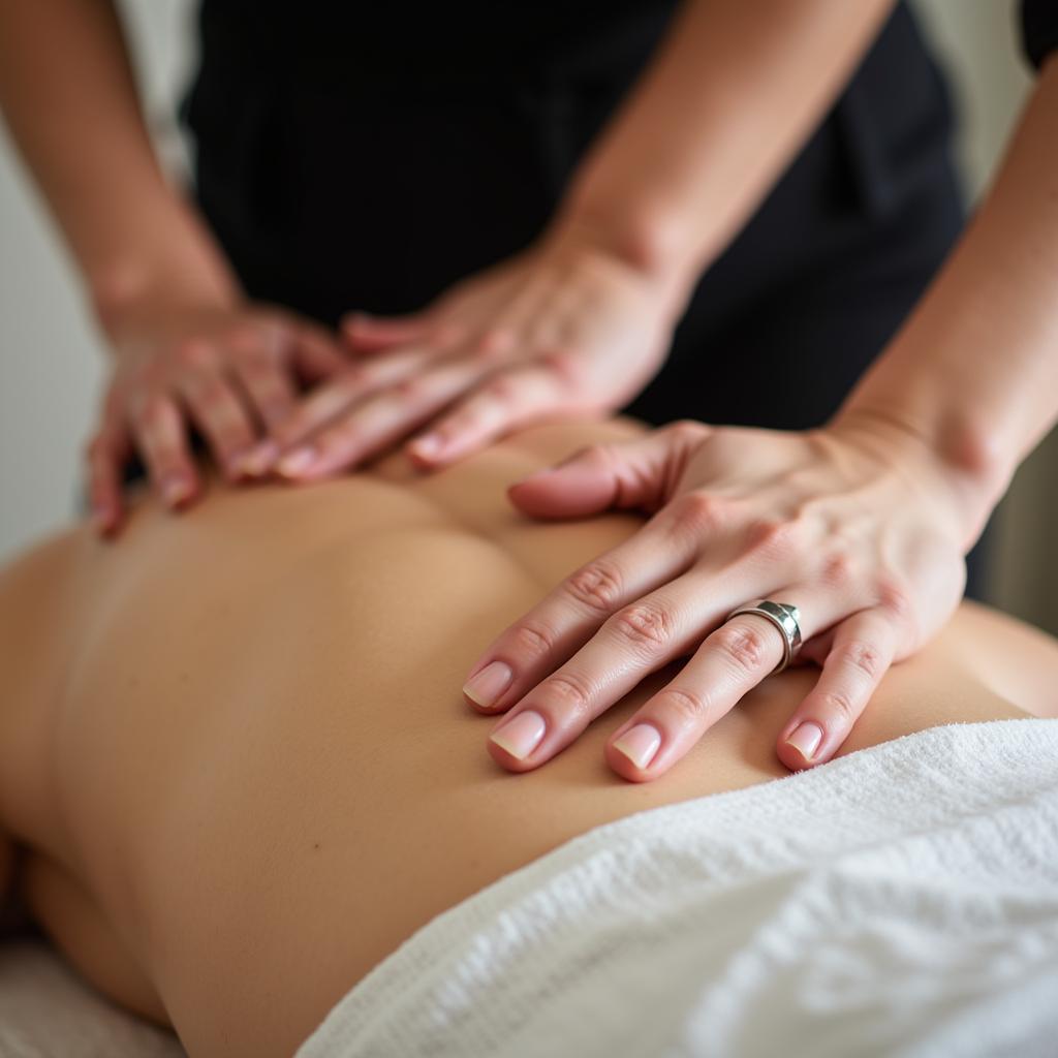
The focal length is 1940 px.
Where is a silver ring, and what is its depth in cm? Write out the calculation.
Pixel: (780, 621)
Edges: (754, 599), (797, 651)
Apparent size = sqrt((797 - 754)^2 + (651 - 599)^2) = 67 px
Physical size: about 2.0 cm
Distance from the camera = focal length * physical size / apparent size = 1940 * 2.0 / 67 = 57.9 cm
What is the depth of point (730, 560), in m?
0.596
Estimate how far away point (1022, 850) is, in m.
0.493
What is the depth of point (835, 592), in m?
0.597
